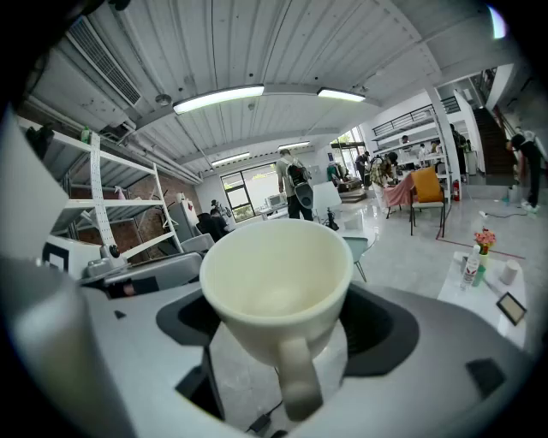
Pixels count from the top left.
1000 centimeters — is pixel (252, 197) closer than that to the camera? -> Yes
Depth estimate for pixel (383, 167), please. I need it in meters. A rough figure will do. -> 2.00 meters or so.
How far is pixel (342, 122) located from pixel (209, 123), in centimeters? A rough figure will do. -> 405 centimeters
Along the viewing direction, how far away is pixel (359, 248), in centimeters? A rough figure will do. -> I'd estimate 58 centimeters.
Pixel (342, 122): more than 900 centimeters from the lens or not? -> No
